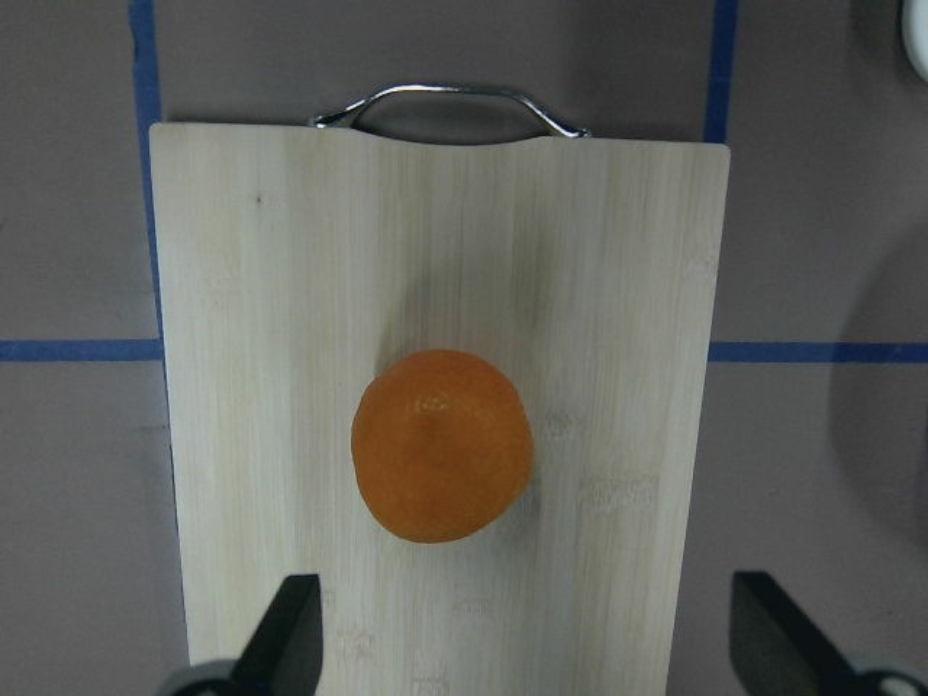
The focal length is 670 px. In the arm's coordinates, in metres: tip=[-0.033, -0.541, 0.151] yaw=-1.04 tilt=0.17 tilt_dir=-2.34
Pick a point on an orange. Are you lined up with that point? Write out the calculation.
Orange: pixel (440, 428)
Spot straight below the gripper: (494, 461)
Offset right in the image ≈ -0.018 m
Offset up in the image ≈ 0.012 m
Image right, in the arm's axes = (cos(yaw), sin(yaw)) = (cos(-1.04), sin(-1.04)) = (0.506, -0.862)
Image up, in the arm's axes = (-sin(yaw), cos(yaw)) = (0.862, 0.506)
Move = offset right × image right + offset up × image up = -0.018 × (0.506, -0.862) + 0.012 × (0.862, 0.506) = (0.001, 0.022) m
New position = tip + move = (-0.033, -0.541) + (0.001, 0.022) = (-0.032, -0.519) m
Length of the move = √(0.001² + 0.022²) = 0.022 m
Lined up (within 0.02 m)? 0.022 ≥ 0.02, so no
